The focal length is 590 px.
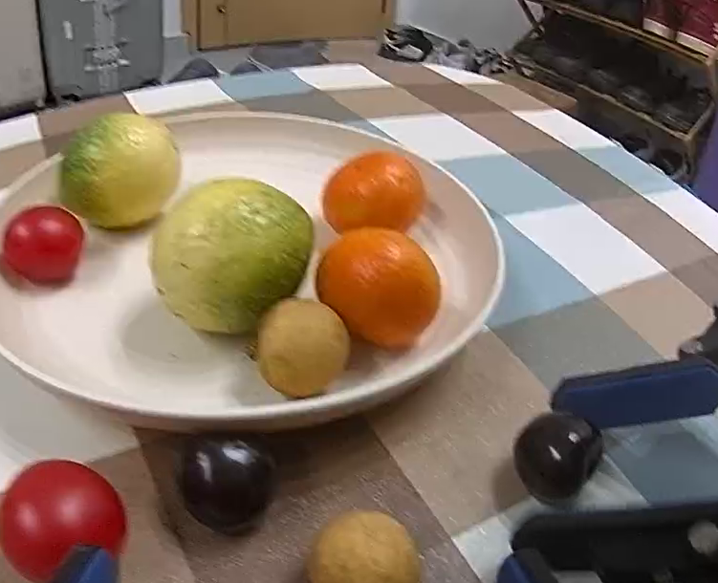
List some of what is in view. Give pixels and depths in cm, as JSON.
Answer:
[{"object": "yellow fruit", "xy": [364, 566], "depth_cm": 11.3}]

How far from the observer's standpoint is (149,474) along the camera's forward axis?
149mm

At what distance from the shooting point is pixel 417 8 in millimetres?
2331

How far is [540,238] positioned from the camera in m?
0.279

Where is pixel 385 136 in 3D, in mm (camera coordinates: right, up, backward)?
(17, 96, -356)

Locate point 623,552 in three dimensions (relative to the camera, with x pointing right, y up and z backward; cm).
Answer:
(6.1, -5.5, -11.3)

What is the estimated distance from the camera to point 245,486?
0.428 feet

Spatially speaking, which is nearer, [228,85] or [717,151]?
[228,85]

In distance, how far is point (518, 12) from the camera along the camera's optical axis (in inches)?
74.59

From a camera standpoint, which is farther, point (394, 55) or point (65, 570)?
point (394, 55)

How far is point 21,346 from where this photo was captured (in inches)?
6.49

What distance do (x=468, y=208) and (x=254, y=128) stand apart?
0.117 metres

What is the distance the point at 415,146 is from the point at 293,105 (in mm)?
92

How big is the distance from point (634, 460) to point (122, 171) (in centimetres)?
21.0

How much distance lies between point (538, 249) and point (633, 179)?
0.156m

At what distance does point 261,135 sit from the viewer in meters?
0.287

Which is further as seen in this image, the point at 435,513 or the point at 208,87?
the point at 208,87

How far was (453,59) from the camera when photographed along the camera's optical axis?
1.922m
